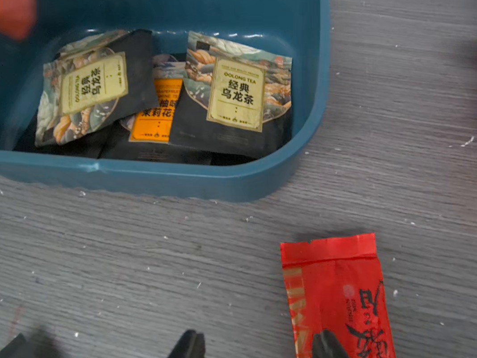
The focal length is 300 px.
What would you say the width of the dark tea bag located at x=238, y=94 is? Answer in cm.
7.1 centimetres
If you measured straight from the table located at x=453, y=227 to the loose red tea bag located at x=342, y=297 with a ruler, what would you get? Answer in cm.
8.2 centimetres
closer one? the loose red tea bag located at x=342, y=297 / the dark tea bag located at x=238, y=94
The loose red tea bag
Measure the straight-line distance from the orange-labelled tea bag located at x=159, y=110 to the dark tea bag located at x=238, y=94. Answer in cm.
5.3 centimetres
